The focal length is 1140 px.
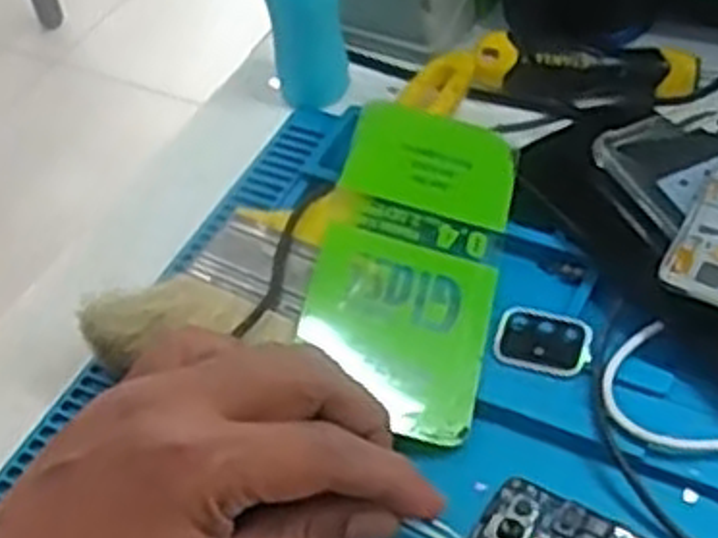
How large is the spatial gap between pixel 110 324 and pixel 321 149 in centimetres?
14.1

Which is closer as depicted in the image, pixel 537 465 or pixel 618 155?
pixel 537 465

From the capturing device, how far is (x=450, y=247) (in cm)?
46.1

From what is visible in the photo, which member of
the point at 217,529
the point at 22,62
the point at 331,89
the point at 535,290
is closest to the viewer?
the point at 217,529

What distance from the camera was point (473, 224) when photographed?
1.548ft

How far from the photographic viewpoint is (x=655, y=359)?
17.06 inches

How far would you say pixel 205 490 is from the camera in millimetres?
331

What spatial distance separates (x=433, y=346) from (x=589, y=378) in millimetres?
60

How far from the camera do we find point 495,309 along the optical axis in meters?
0.446

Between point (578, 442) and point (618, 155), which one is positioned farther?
point (618, 155)

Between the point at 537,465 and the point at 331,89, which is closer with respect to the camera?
the point at 537,465

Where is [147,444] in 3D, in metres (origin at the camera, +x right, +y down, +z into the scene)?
(-0.060, 0.050, 0.329)

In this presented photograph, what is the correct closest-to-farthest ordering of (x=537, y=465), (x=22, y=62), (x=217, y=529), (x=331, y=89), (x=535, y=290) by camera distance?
(x=217, y=529) < (x=537, y=465) < (x=535, y=290) < (x=331, y=89) < (x=22, y=62)

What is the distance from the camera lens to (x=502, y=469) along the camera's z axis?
411 millimetres

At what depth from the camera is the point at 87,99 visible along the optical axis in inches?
65.20

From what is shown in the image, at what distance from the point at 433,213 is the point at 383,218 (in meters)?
0.022

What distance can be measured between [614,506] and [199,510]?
150mm

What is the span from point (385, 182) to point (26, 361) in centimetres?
16.2

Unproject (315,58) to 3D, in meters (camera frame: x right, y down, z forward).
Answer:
(-0.021, -0.100, 0.539)

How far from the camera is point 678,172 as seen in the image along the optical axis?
0.466 metres

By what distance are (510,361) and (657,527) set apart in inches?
3.30

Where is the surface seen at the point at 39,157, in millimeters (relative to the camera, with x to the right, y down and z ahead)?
(-456, -160, 1644)

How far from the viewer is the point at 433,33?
561 mm
